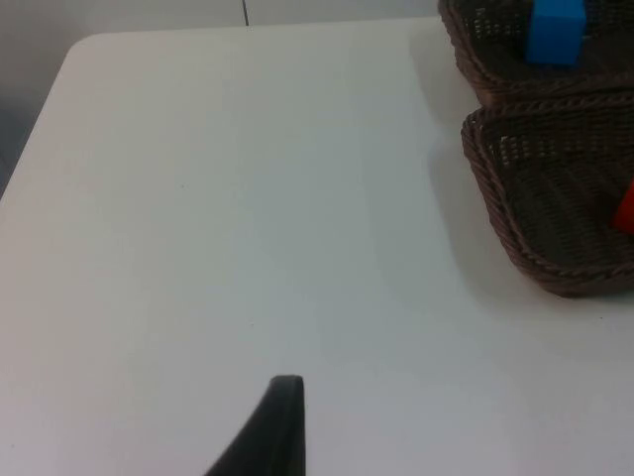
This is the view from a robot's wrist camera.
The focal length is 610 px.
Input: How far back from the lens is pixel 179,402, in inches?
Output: 17.0 inches from the camera.
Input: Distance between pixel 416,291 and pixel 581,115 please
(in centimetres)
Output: Somewhere around 21.4 centimetres.
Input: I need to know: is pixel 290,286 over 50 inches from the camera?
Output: no
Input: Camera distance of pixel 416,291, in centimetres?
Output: About 48.4 centimetres from the camera.
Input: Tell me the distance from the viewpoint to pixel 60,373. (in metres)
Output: Somewhere near 0.452 metres.
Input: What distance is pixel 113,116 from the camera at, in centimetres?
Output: 65.0 centimetres, roughly.
